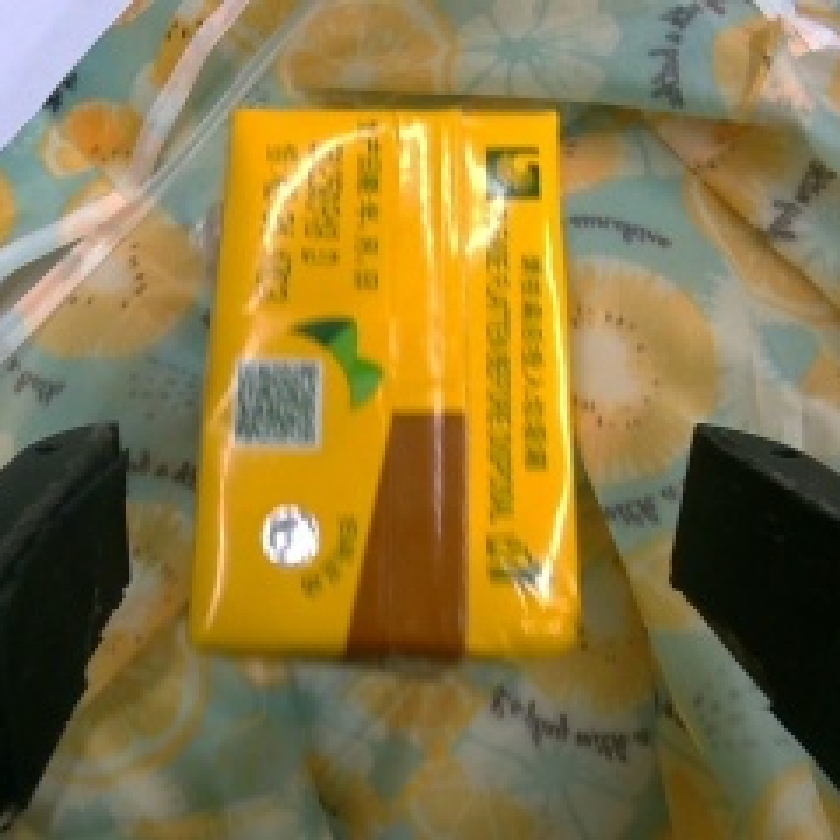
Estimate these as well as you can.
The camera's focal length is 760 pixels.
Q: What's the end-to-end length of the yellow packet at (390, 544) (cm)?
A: 6.3 cm
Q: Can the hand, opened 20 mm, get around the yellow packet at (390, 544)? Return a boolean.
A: false
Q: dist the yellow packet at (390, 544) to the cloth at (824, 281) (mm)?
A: 133 mm
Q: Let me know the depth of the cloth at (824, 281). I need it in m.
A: 0.159 m
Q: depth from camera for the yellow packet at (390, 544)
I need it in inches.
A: 3.1 in
